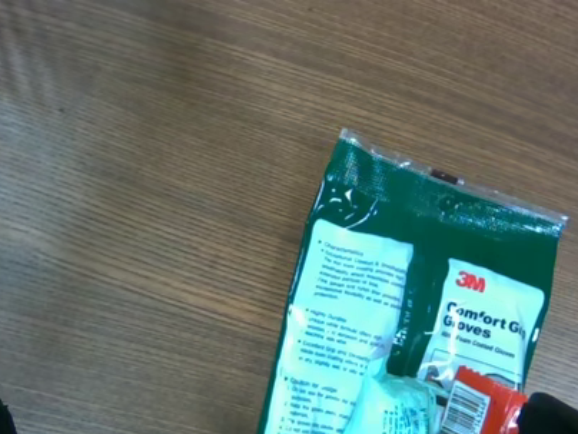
<question>What horizontal direction in the frame should the green packet be shifted so that it lines up with the gripper?</question>
<answer>left</answer>
<question>Is the gripper's fingertip position past the green packet after moving 200 mm forward? Write 1 for yes and 0 for no.</question>
<answer>1</answer>
